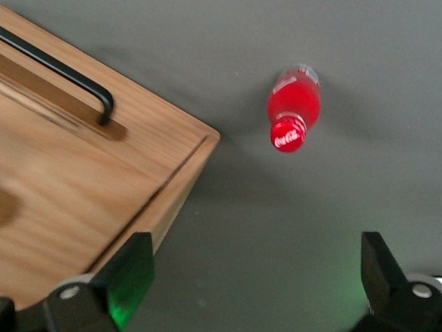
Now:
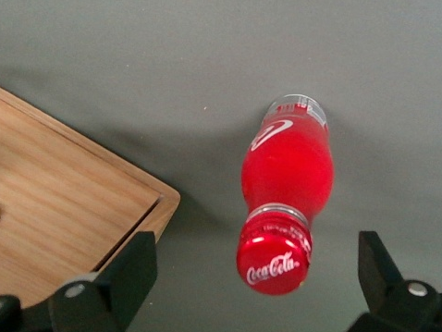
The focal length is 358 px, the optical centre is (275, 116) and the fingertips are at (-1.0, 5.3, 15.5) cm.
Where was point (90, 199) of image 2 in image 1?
[168, 129]
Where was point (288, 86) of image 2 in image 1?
[294, 59]
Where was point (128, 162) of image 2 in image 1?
[185, 112]
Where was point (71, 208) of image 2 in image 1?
[159, 133]
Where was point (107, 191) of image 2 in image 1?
[177, 127]
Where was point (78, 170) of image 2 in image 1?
[157, 113]
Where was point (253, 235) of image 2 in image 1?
[277, 124]
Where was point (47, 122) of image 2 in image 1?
[130, 83]
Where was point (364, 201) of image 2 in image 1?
[345, 136]
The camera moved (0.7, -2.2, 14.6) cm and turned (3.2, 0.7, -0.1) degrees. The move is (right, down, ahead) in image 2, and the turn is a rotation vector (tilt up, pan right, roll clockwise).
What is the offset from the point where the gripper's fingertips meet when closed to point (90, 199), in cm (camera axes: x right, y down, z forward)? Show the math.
Same point in image 1: (168, 129)
Lens distortion: small
Without the rotation = (168, 129) rotated by (-3.2, -0.7, 0.1) degrees = (163, 149)
Parallax in x = 163 - 90 = 73 px
Pixels from centre = 163 - 275 = -112 px
Depth = (focal length * move right - pixels from centre * move ahead) / parallax = (358 * 0.7 - (-112) * 14.6) / 73 = (250.6 - (-1635.2)) / 73 = 1885.8 / 73 = 25.8 cm
Right of the camera = (x - centre x) * depth / focal length = (90 - 275) * 25.8 / 358 = -13.3 cm
Down from the camera = (y - centre y) * depth / focal length = (199 - 116) * 25.8 / 358 = 6.0 cm
From the fingertips = (right, down, depth) - fingertips = (-13.3, 6.0, 25.8) - (-1.0, 5.3, 15.5) = (-12.3, 0.7, 10.3) cm
If I closed now, would that point be between the fingertips? no
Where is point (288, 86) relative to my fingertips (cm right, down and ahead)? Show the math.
Same point in image 1: (294, 59)
Lens distortion: small
Without the rotation = (294, 59) rotated by (-3.2, -0.7, 0.1) degrees = (290, 79)
Parallax in y = 79 - 86 = -7 px, too small to triangulate
Depth by eye ≈ 29.6 cm
Right of the camera = (x - centre x) * depth / focal length = (288 - 275) * 29.6 / 358 = 1.1 cm
Down from the camera = (y - centre y) * depth / focal length = (86 - 116) * 29.6 / 358 = -2.5 cm
From the fingertips = (right, down, depth) - fingertips = (1.1, -2.5, 29.6) - (-1.0, 5.3, 15.5) = (2.1, -7.8, 14.1) cm
If I closed now, would that point be between the fingertips? no
